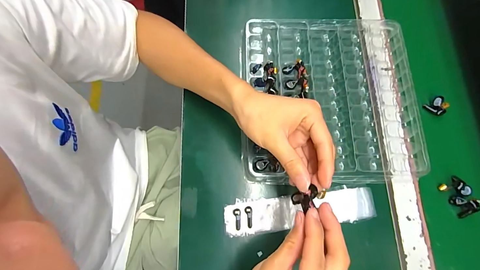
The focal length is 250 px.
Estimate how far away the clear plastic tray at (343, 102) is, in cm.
38.4
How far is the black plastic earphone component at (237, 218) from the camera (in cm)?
33.7
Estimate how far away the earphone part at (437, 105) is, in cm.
39.2
